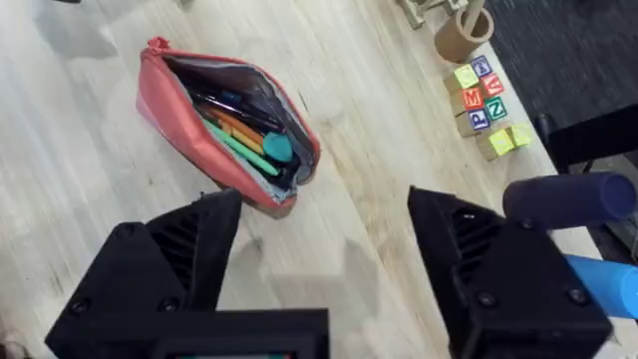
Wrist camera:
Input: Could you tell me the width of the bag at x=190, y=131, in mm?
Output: 121 mm
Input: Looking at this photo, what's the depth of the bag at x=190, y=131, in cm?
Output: 37.0 cm
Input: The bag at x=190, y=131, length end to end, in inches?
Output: 8.6 in
